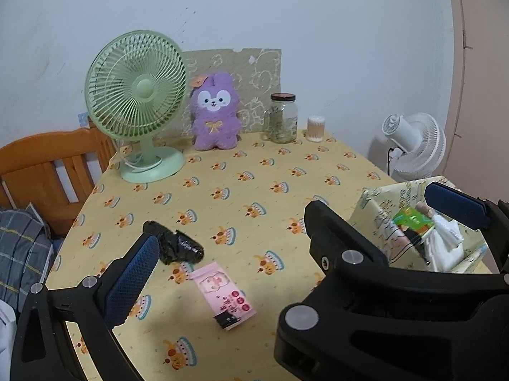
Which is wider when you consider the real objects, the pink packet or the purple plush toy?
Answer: purple plush toy
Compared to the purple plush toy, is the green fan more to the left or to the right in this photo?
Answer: left
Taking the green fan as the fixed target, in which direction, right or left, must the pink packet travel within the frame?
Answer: left
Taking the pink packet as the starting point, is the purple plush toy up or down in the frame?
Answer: up
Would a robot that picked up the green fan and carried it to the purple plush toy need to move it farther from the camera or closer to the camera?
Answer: farther
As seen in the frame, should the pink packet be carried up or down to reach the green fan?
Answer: up
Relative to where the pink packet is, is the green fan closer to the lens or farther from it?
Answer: farther
